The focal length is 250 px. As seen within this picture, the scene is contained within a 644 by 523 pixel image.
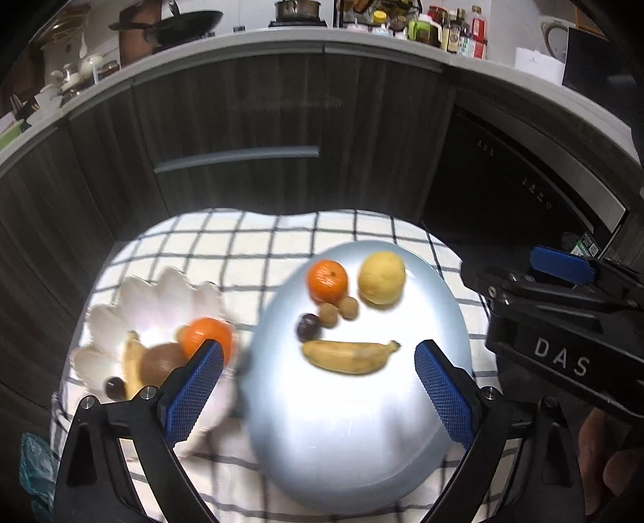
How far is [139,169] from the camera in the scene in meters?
0.662

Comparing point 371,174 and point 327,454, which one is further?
point 371,174

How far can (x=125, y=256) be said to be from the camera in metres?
0.326

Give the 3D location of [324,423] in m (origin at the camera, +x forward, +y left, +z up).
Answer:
(0.199, -0.005, -0.139)

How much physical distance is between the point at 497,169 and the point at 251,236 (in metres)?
0.564

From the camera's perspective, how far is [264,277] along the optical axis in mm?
311

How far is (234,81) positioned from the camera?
509mm

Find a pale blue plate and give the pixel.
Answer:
(354, 435)

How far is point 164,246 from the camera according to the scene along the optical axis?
1.125 ft

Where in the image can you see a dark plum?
(114, 387)

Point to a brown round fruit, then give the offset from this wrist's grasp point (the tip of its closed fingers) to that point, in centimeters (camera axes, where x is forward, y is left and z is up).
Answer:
(163, 362), offset (4.5, 13.6, -4.3)

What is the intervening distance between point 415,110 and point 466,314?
65.3 centimetres

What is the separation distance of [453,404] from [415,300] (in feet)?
0.754

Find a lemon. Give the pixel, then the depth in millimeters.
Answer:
[381, 283], 251 millimeters

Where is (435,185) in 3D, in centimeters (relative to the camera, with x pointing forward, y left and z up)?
(74.8, -40.3, 30.6)

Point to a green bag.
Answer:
(32, 463)

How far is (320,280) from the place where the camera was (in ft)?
0.854

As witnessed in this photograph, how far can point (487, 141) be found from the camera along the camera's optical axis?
1.455ft

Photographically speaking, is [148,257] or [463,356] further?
[148,257]

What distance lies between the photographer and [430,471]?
14.7 centimetres

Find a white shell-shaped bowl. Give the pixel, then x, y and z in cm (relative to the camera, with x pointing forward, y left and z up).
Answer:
[149,290], at (23.4, 19.3, -1.9)

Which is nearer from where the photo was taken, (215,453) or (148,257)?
(215,453)

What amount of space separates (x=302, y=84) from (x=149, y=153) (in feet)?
1.815
